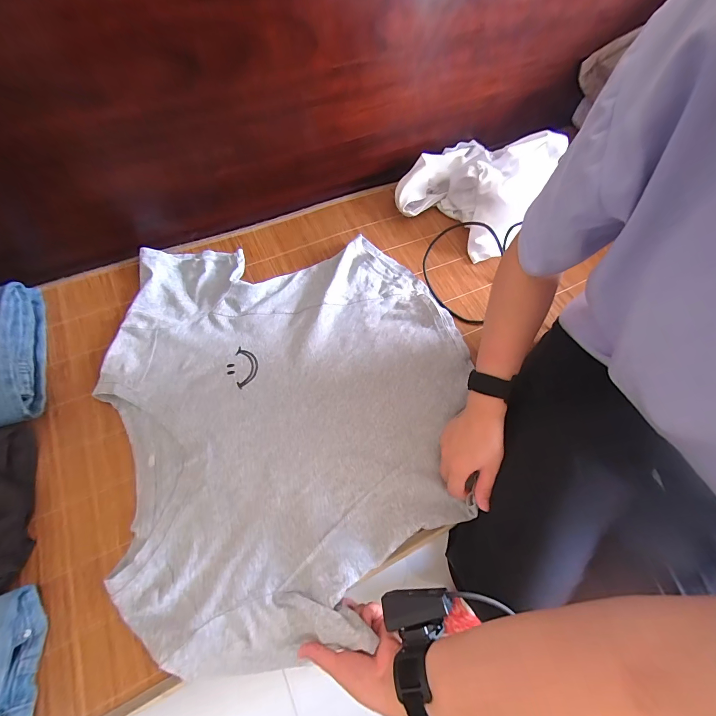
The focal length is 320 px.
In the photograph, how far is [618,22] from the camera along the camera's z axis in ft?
1.82

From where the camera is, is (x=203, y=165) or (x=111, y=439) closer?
(x=111, y=439)

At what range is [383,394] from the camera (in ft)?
1.58

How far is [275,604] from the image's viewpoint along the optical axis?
0.36 m

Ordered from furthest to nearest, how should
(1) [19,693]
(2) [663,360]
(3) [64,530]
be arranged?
(3) [64,530] → (1) [19,693] → (2) [663,360]

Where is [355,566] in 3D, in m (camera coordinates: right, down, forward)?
(-0.003, 0.244, 0.376)

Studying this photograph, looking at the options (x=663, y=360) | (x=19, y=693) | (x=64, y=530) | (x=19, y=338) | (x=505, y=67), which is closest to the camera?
(x=663, y=360)

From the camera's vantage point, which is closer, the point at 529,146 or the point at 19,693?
the point at 19,693

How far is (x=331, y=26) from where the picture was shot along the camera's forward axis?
1.278 feet

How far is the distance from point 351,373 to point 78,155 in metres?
0.47

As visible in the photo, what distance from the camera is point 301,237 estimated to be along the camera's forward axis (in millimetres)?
600

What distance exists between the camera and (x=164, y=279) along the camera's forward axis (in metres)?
0.54

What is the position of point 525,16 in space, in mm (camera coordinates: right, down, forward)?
(254, -516, 486)

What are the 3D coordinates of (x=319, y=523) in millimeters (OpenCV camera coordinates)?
(-49, 208, 403)

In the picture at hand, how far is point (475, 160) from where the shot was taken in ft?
1.86

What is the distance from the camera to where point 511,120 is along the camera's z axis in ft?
2.14

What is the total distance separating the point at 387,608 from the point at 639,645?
0.22 m

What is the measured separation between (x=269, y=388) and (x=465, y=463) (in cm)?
29.0

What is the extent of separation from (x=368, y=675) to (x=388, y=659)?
0.03 meters

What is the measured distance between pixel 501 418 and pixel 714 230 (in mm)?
241

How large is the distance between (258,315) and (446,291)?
32.4 cm

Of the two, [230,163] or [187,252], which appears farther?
[187,252]

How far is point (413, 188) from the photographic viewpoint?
59.8cm
